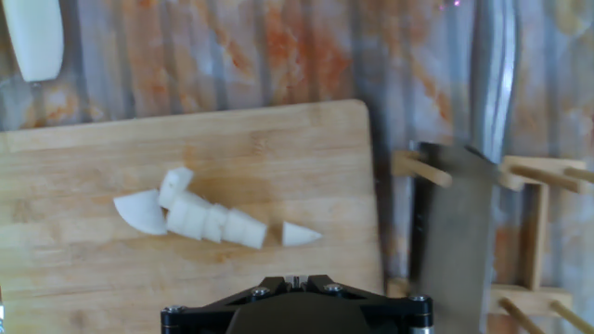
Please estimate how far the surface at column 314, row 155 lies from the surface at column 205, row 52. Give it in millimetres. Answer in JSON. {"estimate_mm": 130}
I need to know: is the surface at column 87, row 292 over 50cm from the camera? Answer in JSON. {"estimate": false}
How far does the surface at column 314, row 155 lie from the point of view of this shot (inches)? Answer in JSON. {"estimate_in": 13.8}
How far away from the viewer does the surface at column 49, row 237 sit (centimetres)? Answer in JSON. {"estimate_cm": 36.6}
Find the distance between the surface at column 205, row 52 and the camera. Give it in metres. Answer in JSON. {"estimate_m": 0.363}
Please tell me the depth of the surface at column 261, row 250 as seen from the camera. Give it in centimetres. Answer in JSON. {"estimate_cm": 36.0}
